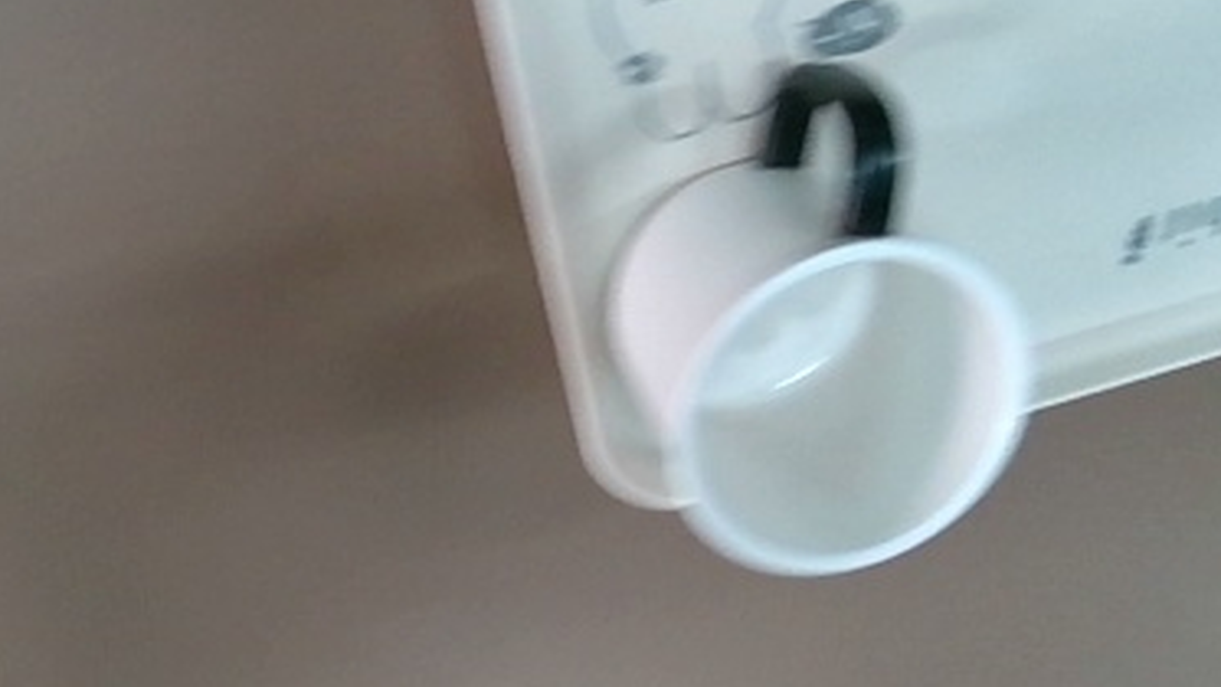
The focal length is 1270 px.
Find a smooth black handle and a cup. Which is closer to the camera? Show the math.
Smooth black handle: at (820, 83), depth ≈ 32.9 cm
Cup: at (826, 374), depth ≈ 41.3 cm
Comparison: 32.9 < 41.3
Closer to the camera: smooth black handle
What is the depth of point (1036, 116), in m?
0.39
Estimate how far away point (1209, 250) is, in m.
0.42
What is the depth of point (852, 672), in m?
0.47
